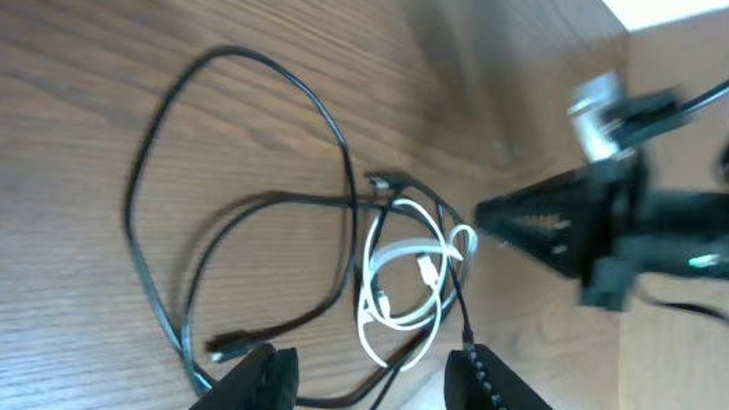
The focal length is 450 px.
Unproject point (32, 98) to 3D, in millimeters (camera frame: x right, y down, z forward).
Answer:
(-152, -49, 207)

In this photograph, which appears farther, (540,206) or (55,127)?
(540,206)

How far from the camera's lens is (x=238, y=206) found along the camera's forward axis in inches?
11.11

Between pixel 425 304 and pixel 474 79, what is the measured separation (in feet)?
0.80

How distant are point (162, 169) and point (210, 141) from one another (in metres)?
0.03

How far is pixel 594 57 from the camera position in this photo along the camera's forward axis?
764mm

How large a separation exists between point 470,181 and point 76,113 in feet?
1.18

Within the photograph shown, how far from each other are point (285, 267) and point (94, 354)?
4.76 inches

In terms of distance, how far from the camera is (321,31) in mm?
329

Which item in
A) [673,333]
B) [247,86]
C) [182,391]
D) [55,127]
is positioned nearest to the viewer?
[55,127]

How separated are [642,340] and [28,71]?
101.7cm

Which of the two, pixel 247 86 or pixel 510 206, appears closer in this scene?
pixel 247 86

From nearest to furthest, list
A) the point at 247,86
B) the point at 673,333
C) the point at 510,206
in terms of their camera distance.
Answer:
1. the point at 247,86
2. the point at 510,206
3. the point at 673,333

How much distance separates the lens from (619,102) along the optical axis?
24.1 cm

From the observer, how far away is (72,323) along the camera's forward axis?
0.22 meters

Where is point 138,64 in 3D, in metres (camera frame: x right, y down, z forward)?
(-0.120, -0.075, 0.240)

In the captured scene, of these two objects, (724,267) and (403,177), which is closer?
(724,267)

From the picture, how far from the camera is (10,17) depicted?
0.660 ft

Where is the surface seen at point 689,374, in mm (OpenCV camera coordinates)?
(605, 316, 809)

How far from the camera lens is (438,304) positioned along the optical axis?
433 mm

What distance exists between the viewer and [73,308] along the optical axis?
219 millimetres

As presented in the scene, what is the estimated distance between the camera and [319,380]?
33.1 cm

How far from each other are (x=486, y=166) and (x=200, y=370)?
36.1cm
